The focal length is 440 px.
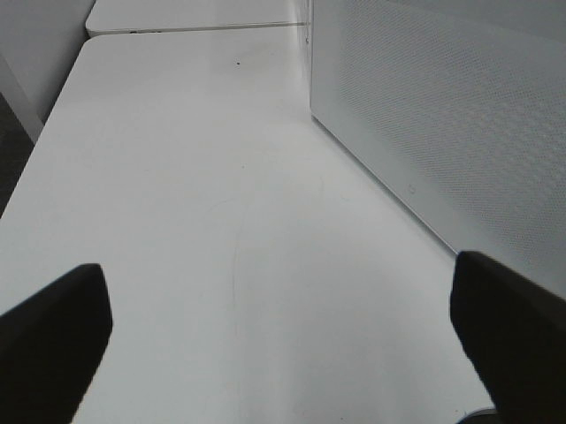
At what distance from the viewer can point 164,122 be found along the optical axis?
564 mm

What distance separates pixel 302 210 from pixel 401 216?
0.102 m

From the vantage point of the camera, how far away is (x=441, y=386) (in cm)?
34.4

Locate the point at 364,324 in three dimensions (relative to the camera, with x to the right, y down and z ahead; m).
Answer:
(0.072, 0.114, 0.379)

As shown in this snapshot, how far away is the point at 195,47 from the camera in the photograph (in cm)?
67.9

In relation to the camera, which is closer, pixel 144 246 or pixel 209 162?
pixel 144 246

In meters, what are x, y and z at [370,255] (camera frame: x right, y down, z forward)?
(0.087, 0.061, 0.424)

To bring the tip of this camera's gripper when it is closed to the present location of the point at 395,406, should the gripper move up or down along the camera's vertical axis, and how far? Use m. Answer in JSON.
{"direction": "down", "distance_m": 0.132}

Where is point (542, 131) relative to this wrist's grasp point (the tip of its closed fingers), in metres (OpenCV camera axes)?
(0.166, -0.071, 0.160)

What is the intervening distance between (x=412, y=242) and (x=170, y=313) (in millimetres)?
239

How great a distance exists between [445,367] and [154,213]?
313 millimetres

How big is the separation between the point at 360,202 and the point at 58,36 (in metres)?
0.512

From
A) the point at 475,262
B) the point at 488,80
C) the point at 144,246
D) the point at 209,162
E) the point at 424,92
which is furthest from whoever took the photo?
the point at 209,162

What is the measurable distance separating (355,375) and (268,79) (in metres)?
0.413

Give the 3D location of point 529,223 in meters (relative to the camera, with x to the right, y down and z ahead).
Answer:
(0.180, 0.023, 0.320)

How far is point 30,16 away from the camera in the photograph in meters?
0.580

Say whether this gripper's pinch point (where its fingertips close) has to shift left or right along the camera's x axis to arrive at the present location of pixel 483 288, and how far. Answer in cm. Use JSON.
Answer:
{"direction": "right", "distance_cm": 4.8}

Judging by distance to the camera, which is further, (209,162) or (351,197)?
(209,162)

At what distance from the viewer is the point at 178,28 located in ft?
2.345

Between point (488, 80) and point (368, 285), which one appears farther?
point (368, 285)

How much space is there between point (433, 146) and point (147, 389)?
309 mm

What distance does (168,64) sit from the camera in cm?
64.9

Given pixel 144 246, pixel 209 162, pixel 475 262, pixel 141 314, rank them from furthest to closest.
1. pixel 209 162
2. pixel 144 246
3. pixel 141 314
4. pixel 475 262

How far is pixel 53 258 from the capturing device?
1.424 feet

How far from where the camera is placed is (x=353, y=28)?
0.407 meters

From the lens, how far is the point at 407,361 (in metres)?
0.357

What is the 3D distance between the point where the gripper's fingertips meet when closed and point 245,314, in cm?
28.0
